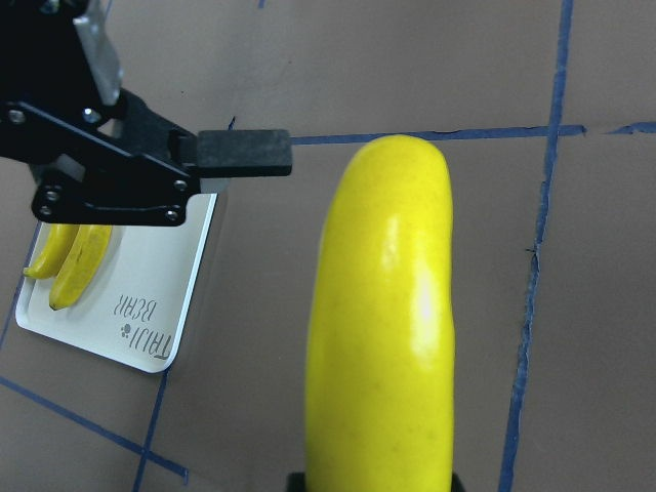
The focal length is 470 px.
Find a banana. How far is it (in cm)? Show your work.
Pixel: (80, 265)
Edges: (66, 260), (95, 273)
Size in the image = sqrt((95 - 66)**2 + (273 - 260)**2) = 32 px
Physical size ~ 4.5 cm
Depth = focal length * physical size / size in the image = 470 * 4.5 / 32 = 66.1 cm
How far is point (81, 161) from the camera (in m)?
0.205
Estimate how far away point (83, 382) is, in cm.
65.5
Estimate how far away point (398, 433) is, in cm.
11.7
